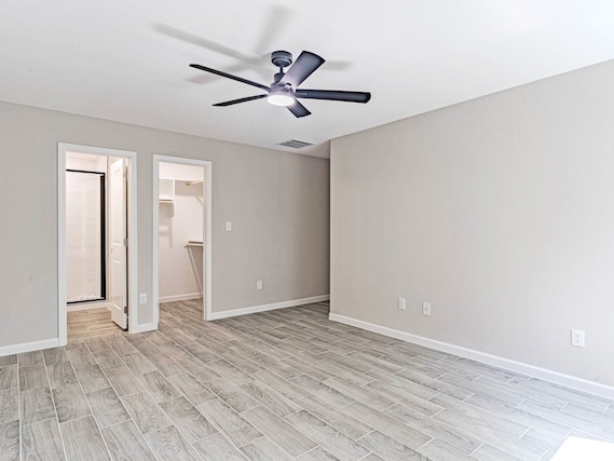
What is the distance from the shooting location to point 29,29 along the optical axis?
91.4 inches

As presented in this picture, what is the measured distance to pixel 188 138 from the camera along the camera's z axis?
4.76 m

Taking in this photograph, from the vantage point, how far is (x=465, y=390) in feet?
9.06

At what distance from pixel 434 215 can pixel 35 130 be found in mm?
4112

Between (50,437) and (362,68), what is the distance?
3.16m

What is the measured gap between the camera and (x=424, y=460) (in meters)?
1.93

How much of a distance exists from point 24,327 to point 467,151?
4.65 meters

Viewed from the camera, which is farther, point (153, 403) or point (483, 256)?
point (483, 256)

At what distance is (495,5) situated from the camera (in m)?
2.01

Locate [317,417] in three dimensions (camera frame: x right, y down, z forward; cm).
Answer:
(7, 121, 239)

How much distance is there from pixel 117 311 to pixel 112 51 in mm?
3307

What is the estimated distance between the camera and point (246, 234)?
5.33 m

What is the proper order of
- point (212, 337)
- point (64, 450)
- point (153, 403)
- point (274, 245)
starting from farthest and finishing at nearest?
1. point (274, 245)
2. point (212, 337)
3. point (153, 403)
4. point (64, 450)

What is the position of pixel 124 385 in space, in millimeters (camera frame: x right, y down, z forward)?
(-1405, 1199, 2887)

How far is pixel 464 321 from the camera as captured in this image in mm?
3485

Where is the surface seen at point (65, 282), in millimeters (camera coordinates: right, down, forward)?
(-2533, 544, 3947)

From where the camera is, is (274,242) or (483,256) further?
(274,242)

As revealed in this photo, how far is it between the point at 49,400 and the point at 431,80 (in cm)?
377

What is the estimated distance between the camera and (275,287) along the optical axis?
5643 millimetres

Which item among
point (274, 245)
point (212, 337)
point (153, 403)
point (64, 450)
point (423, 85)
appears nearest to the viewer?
point (64, 450)

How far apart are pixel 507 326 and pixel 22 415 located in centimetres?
370

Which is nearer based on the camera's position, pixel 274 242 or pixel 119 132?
pixel 119 132

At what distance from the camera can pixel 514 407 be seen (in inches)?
97.9
